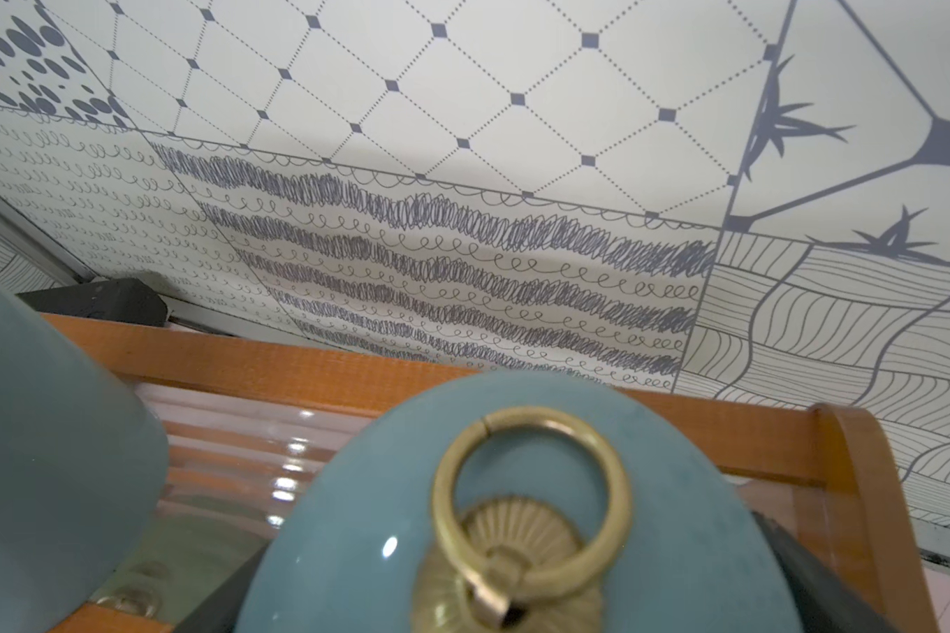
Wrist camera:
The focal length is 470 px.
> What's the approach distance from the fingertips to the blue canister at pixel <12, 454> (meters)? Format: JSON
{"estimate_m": 0.021}
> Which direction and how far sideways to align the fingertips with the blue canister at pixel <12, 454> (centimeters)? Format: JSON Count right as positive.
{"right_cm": -12.5}
